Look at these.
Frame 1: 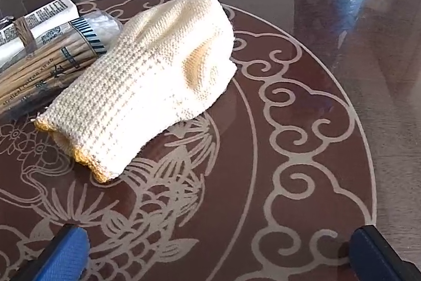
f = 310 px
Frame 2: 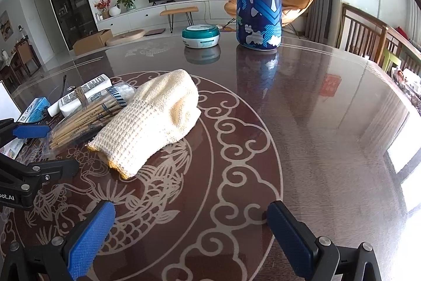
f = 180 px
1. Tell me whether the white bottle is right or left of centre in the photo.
Left.
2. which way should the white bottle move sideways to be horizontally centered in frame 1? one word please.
Right.
